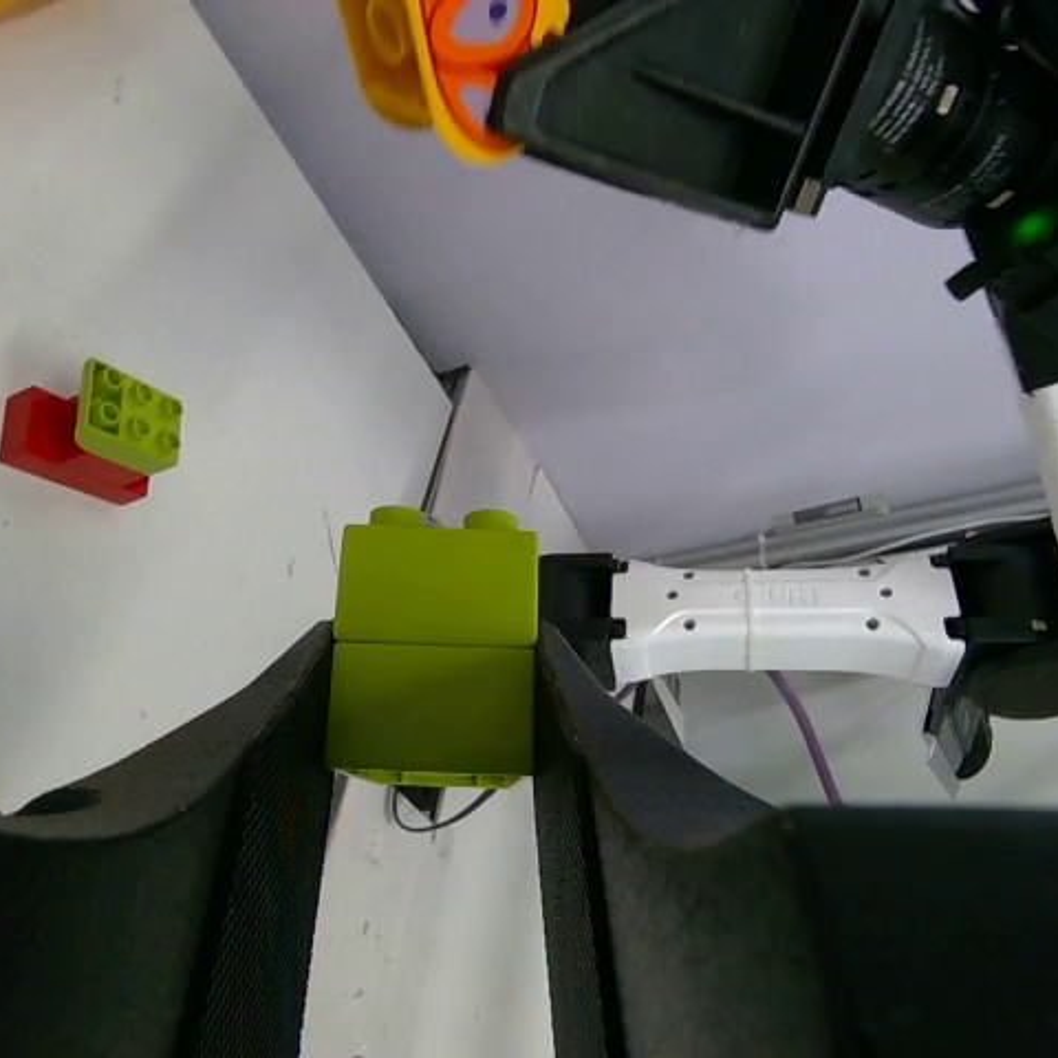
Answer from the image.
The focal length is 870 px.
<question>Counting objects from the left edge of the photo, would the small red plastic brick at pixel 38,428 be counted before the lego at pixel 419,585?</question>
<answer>Yes</answer>
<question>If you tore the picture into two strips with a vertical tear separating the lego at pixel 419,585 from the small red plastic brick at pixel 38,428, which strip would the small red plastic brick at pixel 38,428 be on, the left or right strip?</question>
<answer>Left</answer>
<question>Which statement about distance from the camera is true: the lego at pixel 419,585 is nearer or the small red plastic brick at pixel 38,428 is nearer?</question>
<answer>The lego is nearer</answer>
